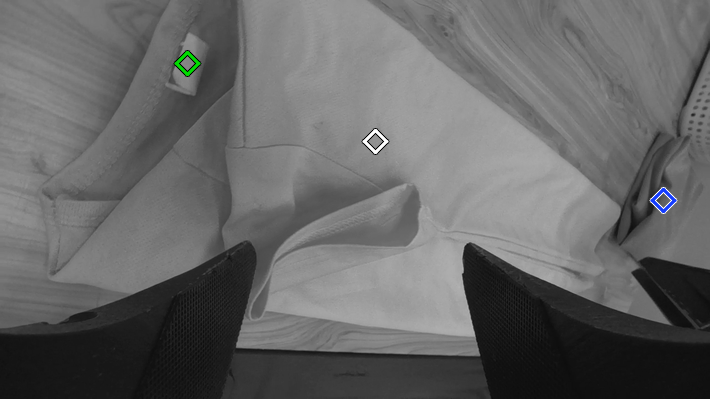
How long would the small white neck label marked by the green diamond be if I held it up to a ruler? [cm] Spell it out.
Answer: Three centimetres
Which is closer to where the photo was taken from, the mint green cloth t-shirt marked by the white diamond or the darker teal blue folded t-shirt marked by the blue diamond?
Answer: The mint green cloth t-shirt
